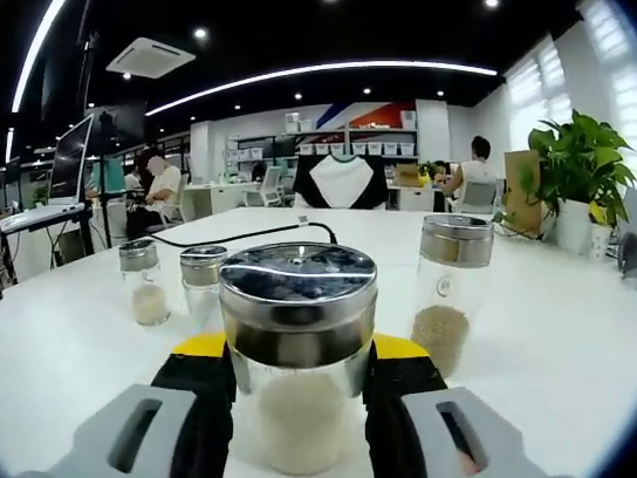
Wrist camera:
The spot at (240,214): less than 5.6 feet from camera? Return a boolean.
true
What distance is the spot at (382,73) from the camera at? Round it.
I'd say 12 feet.
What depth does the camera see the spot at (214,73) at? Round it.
Maybe 11 feet.
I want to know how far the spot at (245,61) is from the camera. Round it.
Around 10 feet.
